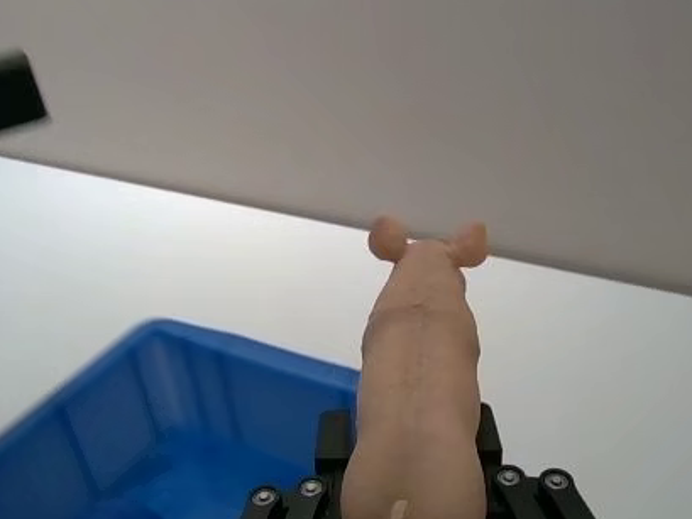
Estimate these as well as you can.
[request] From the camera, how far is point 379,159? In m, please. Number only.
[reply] 0.563
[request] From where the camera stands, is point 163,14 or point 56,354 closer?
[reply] point 56,354
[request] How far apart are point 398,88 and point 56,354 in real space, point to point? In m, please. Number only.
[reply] 0.319
